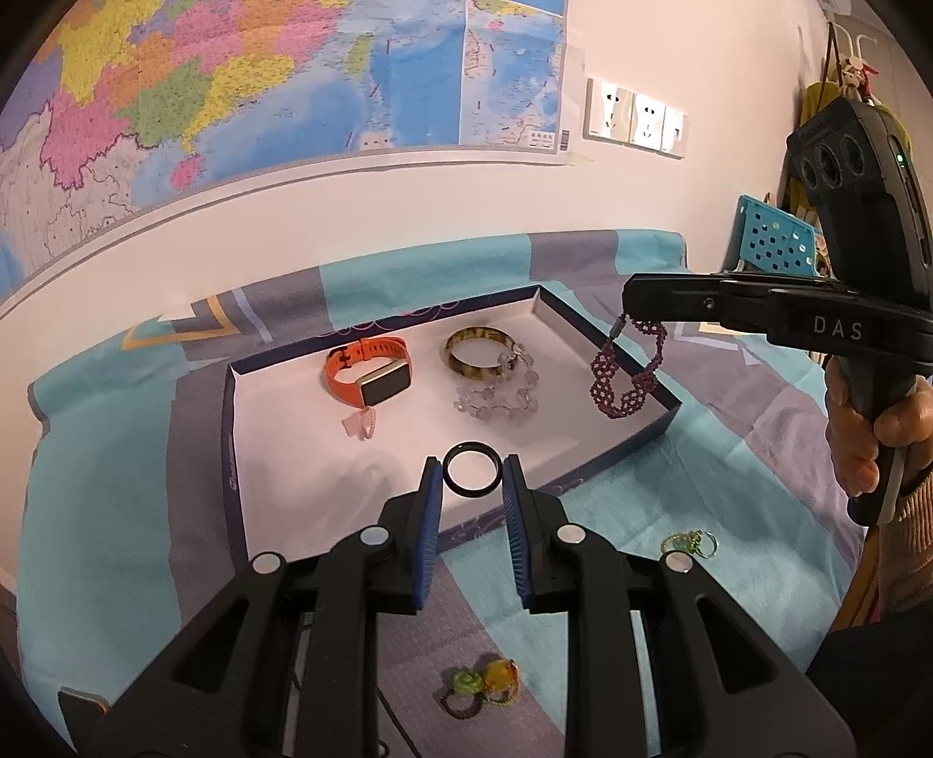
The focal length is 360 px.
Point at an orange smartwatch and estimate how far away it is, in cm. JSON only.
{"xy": [383, 382], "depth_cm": 24.8}
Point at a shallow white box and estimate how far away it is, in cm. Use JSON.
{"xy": [302, 485], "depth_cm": 19.9}
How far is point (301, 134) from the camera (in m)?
0.247
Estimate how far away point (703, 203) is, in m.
0.563
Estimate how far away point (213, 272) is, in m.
0.279
